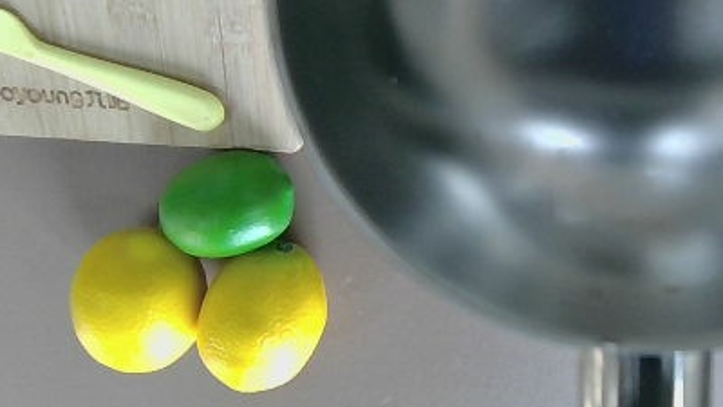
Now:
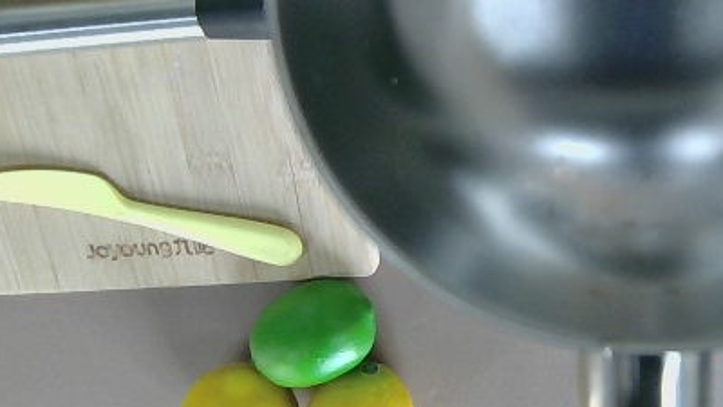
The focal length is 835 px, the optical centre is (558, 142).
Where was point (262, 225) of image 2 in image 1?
[184, 85]
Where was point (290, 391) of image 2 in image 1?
[197, 260]
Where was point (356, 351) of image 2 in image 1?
[271, 228]
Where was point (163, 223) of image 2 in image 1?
[76, 71]
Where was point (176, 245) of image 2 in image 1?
[88, 96]
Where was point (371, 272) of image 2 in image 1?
[295, 149]
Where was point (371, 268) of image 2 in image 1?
[295, 145]
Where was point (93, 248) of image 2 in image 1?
out of view
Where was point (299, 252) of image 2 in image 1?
[220, 118]
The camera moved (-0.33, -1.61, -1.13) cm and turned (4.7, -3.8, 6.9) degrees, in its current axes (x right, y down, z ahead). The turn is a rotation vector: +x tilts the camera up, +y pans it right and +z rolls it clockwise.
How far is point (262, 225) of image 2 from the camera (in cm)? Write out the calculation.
Same point in image 1: (184, 85)
Lens distortion: small
Without the rotation = (184, 85) rotated by (-4.7, 3.8, -6.9) degrees = (249, 195)
Shift in y = 195 − 225 = -30 px
Pixels from centre = 195 − 142 = 53 px
Depth = (focal length × move down − pixels from centre × move ahead) / shift = (835 × (-1.61) − 53 × (-1.13)) / (-30) = (-1344.35 − (-59.89)) / (-30) = -1284.46 / (-30) = 42.8 cm
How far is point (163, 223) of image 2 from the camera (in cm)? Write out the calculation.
Same point in image 1: (76, 71)
Lens distortion: small
Without the rotation = (76, 71) rotated by (-4.7, 3.8, -6.9) degrees = (147, 194)
Shift in y = 194 − 223 = -29 px
Pixels from centre = 194 − 142 = 52 px
Depth = (focal length × move down − pixels from centre × move ahead) / shift = (835 × (-1.61) − 52 × (-1.13)) / (-29) = (-1344.35 − (-58.76)) / (-29) = -1285.59 / (-29) = 44.3 cm
